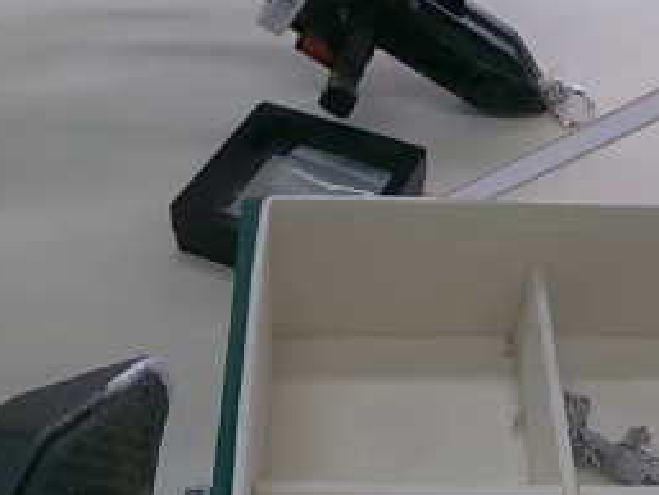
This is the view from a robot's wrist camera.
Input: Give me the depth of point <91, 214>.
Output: 36 cm
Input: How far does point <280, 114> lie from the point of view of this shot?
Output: 38 cm
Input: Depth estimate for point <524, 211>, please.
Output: 28 cm
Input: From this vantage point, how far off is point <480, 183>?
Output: 28 cm
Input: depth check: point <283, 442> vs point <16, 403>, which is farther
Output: Point <283, 442>
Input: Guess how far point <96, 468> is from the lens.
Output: 8 cm
